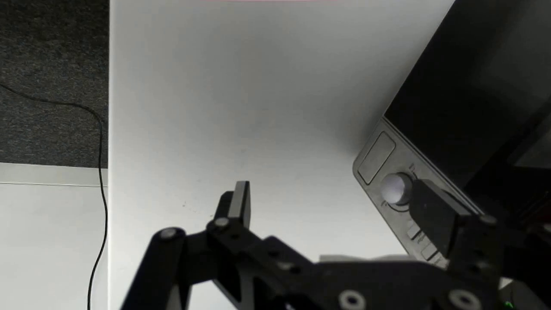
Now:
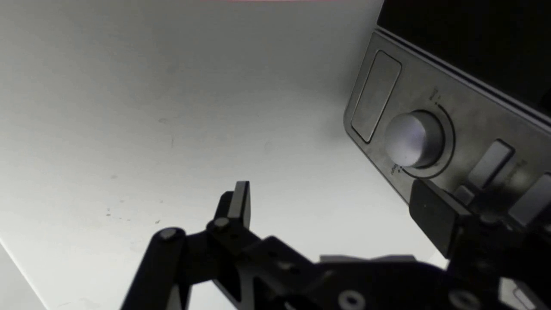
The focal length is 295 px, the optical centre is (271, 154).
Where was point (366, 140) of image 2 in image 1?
[367, 182]
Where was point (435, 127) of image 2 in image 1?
[410, 185]
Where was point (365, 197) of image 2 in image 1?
[353, 220]
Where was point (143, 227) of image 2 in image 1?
[201, 219]
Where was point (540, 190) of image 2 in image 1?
hidden
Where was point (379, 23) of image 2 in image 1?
[385, 115]
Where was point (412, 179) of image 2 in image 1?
[393, 211]
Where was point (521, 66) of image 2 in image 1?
[453, 165]
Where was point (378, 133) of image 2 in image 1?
[375, 180]
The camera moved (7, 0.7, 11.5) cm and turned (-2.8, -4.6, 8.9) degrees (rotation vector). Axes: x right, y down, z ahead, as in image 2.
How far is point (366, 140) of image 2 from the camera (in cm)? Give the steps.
Match in image 1: (367, 182)
Lens distortion: small
Corrected for the turn = (367, 182) rotated by (2.8, 4.6, -8.9) degrees = (396, 151)
Shift in x = 396 - 366 = 30 px
Pixels from centre = 396 - 271 = 125 px
Depth = (focal length * move right - pixels from centre * move ahead) / shift = (295 * 7 - 125 * 11.5) / 30 = (2065 - 1437.5) / 30 = 627.5 / 30 = 20.9 cm
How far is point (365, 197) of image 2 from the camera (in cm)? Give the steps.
Match in image 1: (353, 220)
Lens distortion: small
Corrected for the turn = (353, 220) rotated by (2.8, 4.6, -8.9) degrees = (387, 191)
Shift in x = 387 - 365 = 22 px
Pixels from centre = 387 - 271 = 116 px
Depth = (focal length * move right - pixels from centre * move ahead) / shift = (295 * 7 - 116 * 11.5) / 22 = (2065 - 1334) / 22 = 731 / 22 = 33.2 cm
